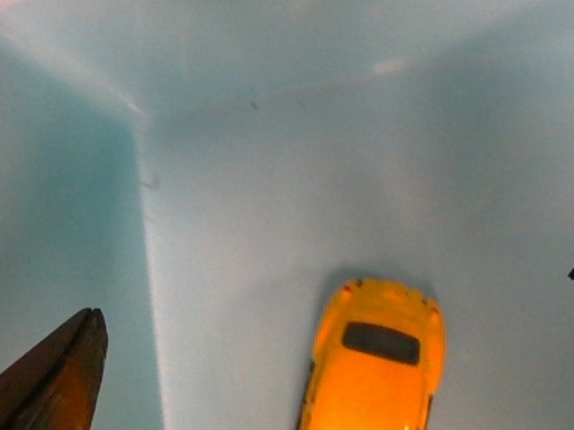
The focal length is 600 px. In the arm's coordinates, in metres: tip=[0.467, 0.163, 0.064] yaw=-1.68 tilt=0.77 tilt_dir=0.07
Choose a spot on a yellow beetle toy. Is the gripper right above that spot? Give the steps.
Yellow beetle toy: pixel (361, 411)
Spot straight below the gripper: (356, 321)
Error right in the picture ~ 0.001 m
Error up in the picture ~ -0.029 m
Picture right, in the arm's axes = (cos(yaw), sin(yaw)) = (cos(-1.68), sin(-1.68)) = (-0.109, -0.994)
Picture up, in the arm's axes = (-sin(yaw), cos(yaw)) = (0.994, -0.109)
Move = error right * picture right + error up * picture up = 0.001 * (-0.109, -0.994) + (-0.029) * (0.994, -0.109) = (-0.029, 0.002) m
New position = tip + move = (0.467, 0.163) + (-0.029, 0.002) = (0.438, 0.165) m
Distance to move = sqrt((-0.029)**2 + 0.002**2) = 0.029 m
Lined up (within 0.02 m)? 0.029 >= 0.02, so no
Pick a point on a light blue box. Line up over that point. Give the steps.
Light blue box: pixel (403, 74)
Spot straight below the gripper: (356, 321)
Error right in the picture ~ 0.019 m
Error up in the picture ~ 0.101 m
Picture right, in the arm's axes = (cos(yaw), sin(yaw)) = (cos(-1.68), sin(-1.68)) = (-0.109, -0.994)
Picture up, in the arm's axes = (-sin(yaw), cos(yaw)) = (0.994, -0.109)
Move = error right * picture right + error up * picture up = 0.019 * (-0.109, -0.994) + 0.101 * (0.994, -0.109) = (0.098, -0.030) m
New position = tip + move = (0.467, 0.163) + (0.098, -0.030) = (0.565, 0.133) m
Distance to move = sqrt(0.098**2 + (-0.030)**2) = 0.102 m
Already lined up (within 0.02 m)? 0.102 >= 0.02, so no
